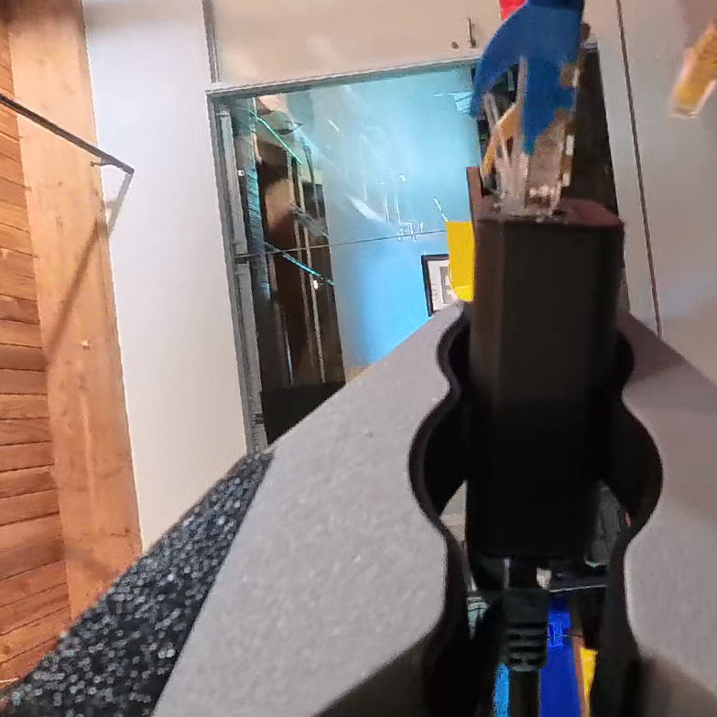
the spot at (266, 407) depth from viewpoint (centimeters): 185.1
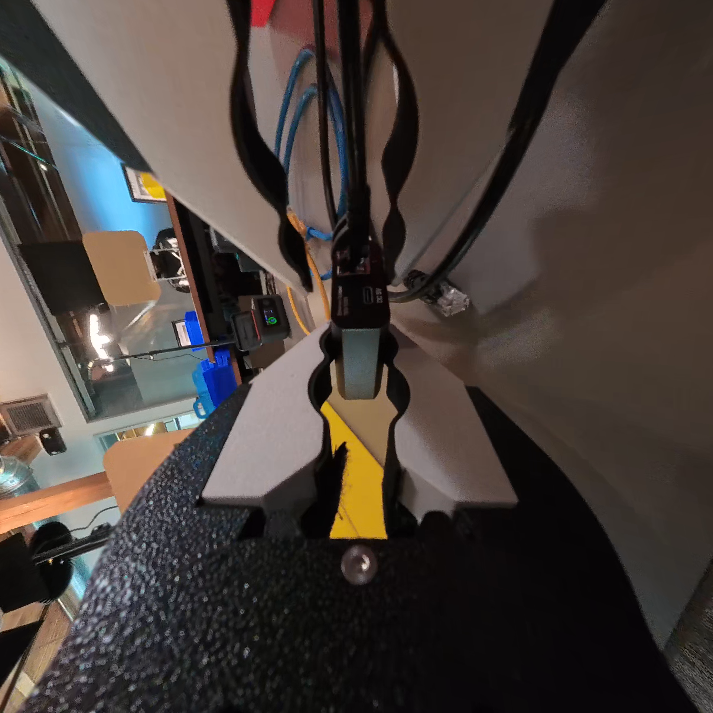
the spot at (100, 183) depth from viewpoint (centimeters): 298.0
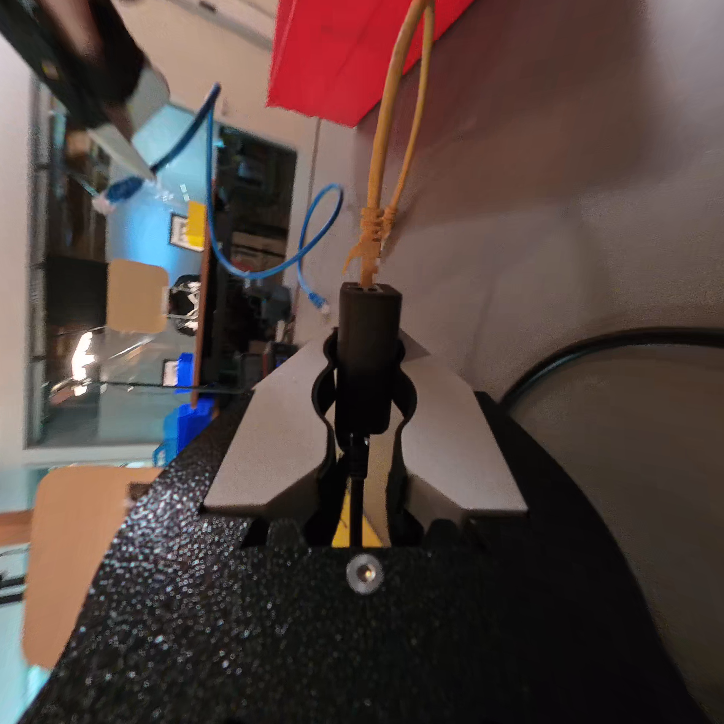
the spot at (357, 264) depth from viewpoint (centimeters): 33.9
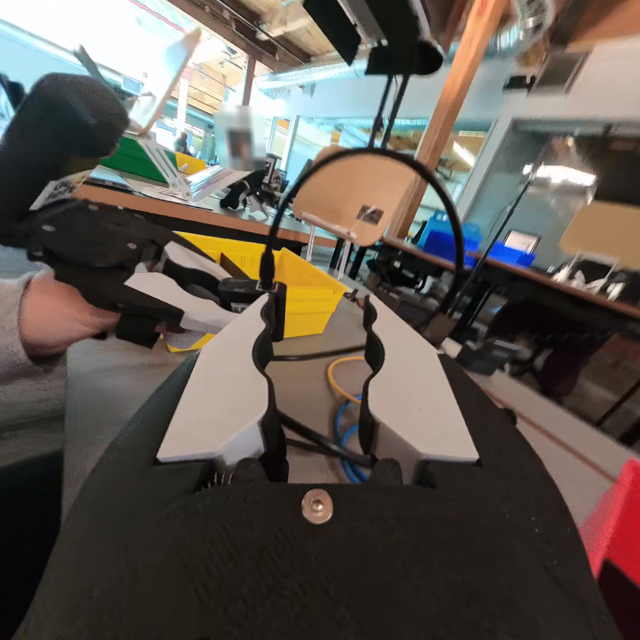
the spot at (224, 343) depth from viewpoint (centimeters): 9.8
